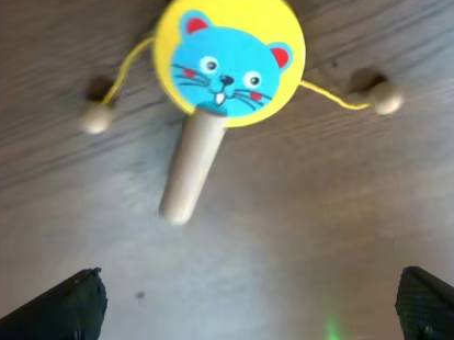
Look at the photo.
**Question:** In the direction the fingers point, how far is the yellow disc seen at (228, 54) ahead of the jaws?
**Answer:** Approximately 2.0 inches.

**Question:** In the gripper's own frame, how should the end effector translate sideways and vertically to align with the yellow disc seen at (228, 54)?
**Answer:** Left 0.3 inches and up 2.0 inches.

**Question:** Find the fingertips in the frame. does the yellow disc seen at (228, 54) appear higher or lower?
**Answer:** Higher.

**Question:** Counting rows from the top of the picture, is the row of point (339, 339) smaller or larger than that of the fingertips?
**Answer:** Larger.

